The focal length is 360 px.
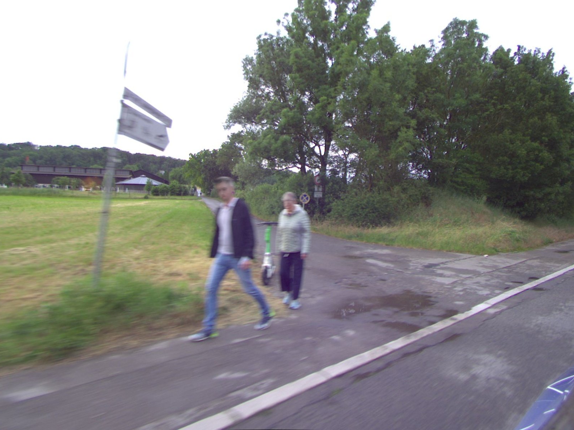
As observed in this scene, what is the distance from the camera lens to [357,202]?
1647 cm

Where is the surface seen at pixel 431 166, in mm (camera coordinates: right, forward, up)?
(7627, 19136, 2501)

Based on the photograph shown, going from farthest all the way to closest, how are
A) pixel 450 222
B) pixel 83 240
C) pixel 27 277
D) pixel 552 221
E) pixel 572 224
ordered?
pixel 572 224 > pixel 552 221 > pixel 450 222 > pixel 83 240 > pixel 27 277

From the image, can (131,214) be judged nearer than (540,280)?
No

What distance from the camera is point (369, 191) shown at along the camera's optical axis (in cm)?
2005

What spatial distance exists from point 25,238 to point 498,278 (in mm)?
13125

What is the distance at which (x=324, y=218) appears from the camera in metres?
21.6

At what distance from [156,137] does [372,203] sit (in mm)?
12526

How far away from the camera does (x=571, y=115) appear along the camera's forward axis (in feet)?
63.0

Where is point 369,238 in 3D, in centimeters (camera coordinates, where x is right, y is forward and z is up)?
(334, 1456, -91)

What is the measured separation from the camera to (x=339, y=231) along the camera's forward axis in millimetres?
16335

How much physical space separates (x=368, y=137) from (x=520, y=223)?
26.5ft

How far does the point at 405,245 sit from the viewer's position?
13.2 meters

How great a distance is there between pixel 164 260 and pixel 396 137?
14.1m

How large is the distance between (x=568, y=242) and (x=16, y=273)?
2116 centimetres

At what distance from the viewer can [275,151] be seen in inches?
806

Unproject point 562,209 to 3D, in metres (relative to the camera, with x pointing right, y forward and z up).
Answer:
(18.45, 24.68, 0.39)

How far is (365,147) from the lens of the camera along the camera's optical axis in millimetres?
17235

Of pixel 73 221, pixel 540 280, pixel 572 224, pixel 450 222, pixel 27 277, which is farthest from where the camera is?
pixel 572 224

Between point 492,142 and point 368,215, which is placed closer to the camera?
point 368,215

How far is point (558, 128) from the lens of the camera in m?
19.1

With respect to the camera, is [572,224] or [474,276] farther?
[572,224]

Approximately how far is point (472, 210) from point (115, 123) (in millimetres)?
16855
